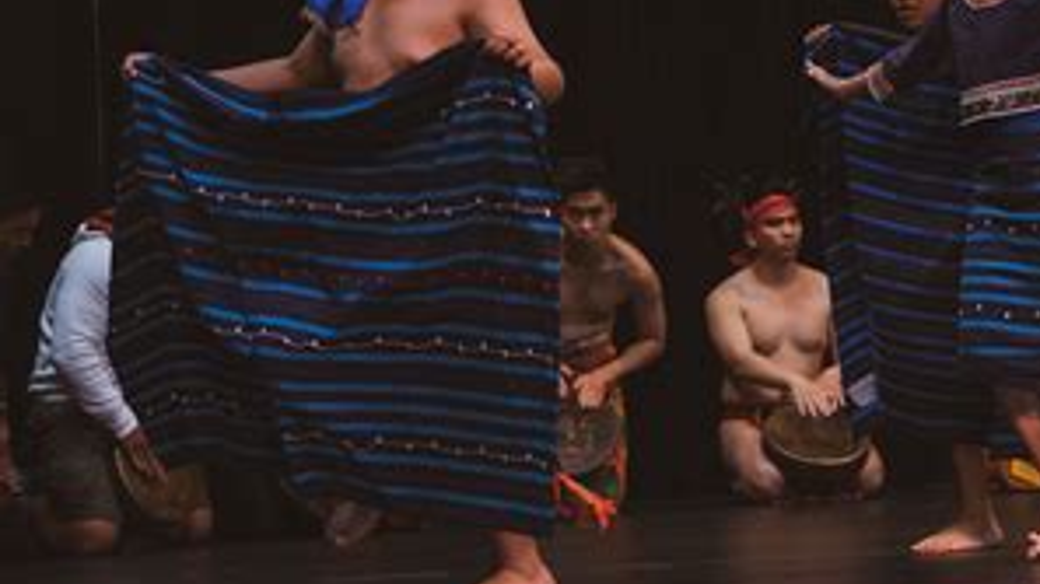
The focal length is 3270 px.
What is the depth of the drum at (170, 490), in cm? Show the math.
Opposite edges: (113, 453), (204, 526)
Physical size ≈ 24.3 cm
Apparent size = √((204 − 113)² + (526 − 453)²) = 117 px
Depth = focal length × physical size ÷ apparent size = 3270 × 24.3 ÷ 117 = 679.2 cm
